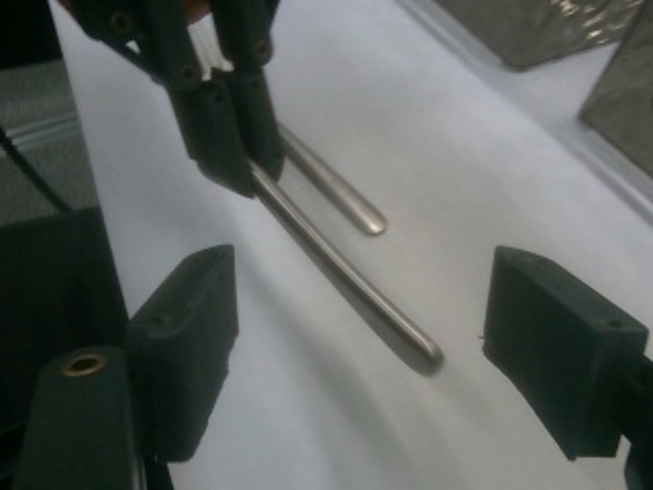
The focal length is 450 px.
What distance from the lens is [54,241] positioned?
29.9cm

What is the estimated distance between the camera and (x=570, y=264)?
0.207 m

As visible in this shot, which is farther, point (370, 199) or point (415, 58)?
point (415, 58)

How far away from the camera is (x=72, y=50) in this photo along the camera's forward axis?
0.963ft

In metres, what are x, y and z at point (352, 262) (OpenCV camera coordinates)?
(0.012, 0.008, 0.206)

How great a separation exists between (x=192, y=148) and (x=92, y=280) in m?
0.167

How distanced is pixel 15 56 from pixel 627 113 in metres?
1.400

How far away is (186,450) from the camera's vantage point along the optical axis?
69mm

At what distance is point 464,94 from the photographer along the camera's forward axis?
0.902 feet

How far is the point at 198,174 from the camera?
0.235m

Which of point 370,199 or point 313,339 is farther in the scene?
point 370,199

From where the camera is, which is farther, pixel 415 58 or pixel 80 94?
pixel 415 58

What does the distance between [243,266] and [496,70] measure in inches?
8.32

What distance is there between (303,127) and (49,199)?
3.271 ft

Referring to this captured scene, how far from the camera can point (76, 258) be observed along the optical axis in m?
0.285

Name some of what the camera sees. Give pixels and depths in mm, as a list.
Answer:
- steel utensil handle (349, 284): 144 mm

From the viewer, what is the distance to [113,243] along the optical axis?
0.210m

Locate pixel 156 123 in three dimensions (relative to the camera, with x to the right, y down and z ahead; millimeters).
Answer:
(-99, -71, 256)
